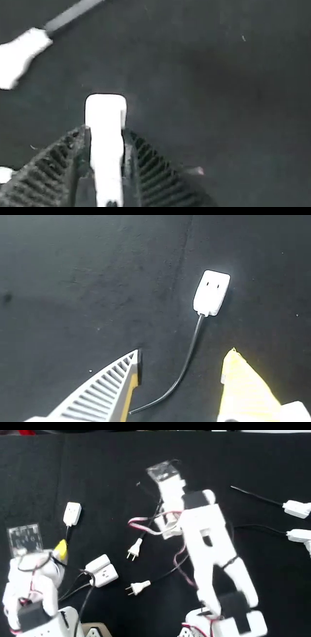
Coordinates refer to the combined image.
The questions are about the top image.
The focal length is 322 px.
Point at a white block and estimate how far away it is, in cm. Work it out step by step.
Position in the image: (105, 112)
Opposite edges: (90, 154), (123, 154)
Size in pixels = 123 - 90 = 33 px
Real size ≈ 1.3 cm
Depth = focal length · real size / size in pixels = 322 · 1.3 / 33 = 12.7 cm
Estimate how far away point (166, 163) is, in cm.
10.9
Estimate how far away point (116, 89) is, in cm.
20.1
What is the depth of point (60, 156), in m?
0.111
